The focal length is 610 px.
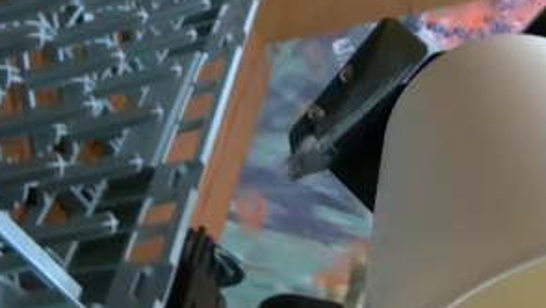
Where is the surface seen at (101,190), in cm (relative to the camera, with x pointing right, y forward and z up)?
(-13.3, 50.4, -2.8)

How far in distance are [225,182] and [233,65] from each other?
205mm

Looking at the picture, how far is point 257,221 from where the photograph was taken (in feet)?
4.04

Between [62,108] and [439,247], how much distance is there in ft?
1.18

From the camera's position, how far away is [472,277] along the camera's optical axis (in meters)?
0.07

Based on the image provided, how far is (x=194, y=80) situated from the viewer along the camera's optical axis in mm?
554

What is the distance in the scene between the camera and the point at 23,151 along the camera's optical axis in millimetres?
460

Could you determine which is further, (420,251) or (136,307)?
(136,307)

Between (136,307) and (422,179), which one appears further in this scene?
(136,307)

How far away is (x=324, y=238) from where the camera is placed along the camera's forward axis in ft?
4.00

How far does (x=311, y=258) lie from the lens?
1249 millimetres

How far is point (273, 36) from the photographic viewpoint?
98.1cm

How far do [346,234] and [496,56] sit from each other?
3.602ft

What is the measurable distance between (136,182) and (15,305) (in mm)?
166

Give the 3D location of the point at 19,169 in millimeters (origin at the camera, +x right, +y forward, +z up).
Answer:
(-140, 363, -8)

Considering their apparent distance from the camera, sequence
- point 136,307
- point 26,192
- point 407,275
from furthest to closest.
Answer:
1. point 26,192
2. point 136,307
3. point 407,275

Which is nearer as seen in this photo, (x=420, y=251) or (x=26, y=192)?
(x=420, y=251)

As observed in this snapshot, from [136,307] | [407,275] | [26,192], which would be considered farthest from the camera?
[26,192]

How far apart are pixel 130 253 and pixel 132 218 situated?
0.04 meters

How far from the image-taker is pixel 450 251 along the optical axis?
0.256 feet

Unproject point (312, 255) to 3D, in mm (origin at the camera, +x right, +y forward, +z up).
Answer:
(85, 1246, -206)

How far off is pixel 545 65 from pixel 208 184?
1.992 feet

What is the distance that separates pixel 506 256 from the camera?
0.07m
